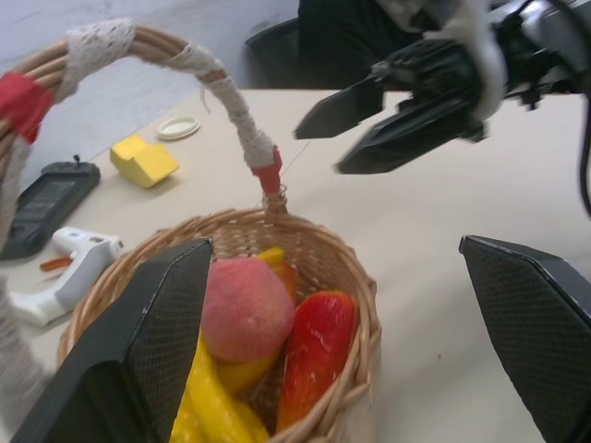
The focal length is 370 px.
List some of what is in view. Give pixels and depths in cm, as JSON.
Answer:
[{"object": "yellow banana", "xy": [210, 406], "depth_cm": 21.8}]

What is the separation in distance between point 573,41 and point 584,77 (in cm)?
2.1

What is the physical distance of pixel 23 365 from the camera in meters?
0.13

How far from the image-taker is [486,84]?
18.5 cm

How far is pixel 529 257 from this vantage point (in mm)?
76

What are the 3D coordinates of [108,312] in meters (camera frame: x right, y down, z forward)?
(-0.033, 0.016, 0.064)

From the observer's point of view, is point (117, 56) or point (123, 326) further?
point (117, 56)

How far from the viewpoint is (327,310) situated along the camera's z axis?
224 mm

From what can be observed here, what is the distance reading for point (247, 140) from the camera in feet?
0.77

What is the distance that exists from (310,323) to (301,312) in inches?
0.45

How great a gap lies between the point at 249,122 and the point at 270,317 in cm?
12.2

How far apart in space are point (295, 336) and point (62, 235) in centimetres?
37.4

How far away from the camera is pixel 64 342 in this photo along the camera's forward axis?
0.23 metres

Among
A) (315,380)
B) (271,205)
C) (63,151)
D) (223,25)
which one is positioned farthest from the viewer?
(223,25)

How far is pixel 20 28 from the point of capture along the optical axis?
1.853 feet

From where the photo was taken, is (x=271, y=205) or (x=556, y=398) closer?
(x=556, y=398)

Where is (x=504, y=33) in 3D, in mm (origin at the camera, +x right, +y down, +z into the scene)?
(117, -106, 200)

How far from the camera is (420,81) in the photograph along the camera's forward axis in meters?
0.20
